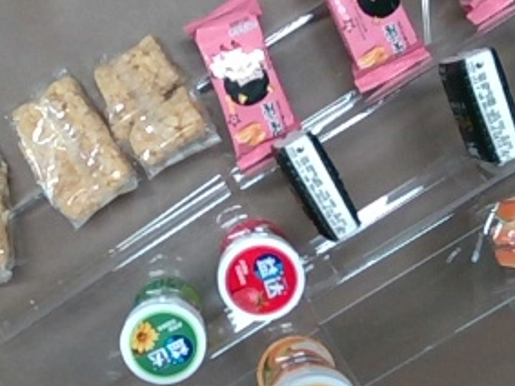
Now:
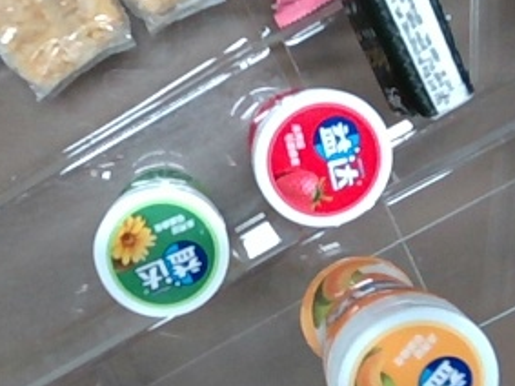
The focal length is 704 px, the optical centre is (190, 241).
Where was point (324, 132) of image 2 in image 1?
[260, 263]
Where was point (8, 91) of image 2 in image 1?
[52, 220]
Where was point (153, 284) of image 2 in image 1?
[159, 364]
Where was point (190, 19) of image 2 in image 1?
[179, 162]
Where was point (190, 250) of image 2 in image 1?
[180, 341]
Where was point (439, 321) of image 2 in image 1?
[325, 383]
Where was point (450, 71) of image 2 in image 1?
[344, 213]
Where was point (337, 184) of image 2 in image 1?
[271, 294]
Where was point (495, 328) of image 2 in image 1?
[424, 368]
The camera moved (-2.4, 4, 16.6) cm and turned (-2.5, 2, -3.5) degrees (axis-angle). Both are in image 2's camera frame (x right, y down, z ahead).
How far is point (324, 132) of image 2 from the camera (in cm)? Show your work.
In image 1: (260, 263)
Lens distortion: small
Without the rotation = (260, 263) rotated by (2.5, -2, 3.5) degrees = (235, 236)
Disparity in y = 236 - 132 = 104 px
Pixels from centre = 236 - 241 = -5 px
Depth = (focal length * move down - pixels from centre * move ahead) / disparity = (704 * 4 - (-5) * 16.6) / 104 = (2816 - (-83)) / 104 = 2899 / 104 = 27.9 cm
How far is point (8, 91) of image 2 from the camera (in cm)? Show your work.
In image 1: (52, 220)
Lens distortion: small
Without the rotation = (52, 220) rotated by (2.5, -2, 3.5) degrees = (28, 180)
Disparity in y = 180 - 91 = 89 px
Pixels from centre = 180 - 241 = -61 px
Depth = (focal length * move down - pixels from centre * move ahead) / disparity = (704 * 4 - (-61) * 16.6) / 89 = (2816 - (-1012.6)) / 89 = 3828.6 / 89 = 43.0 cm
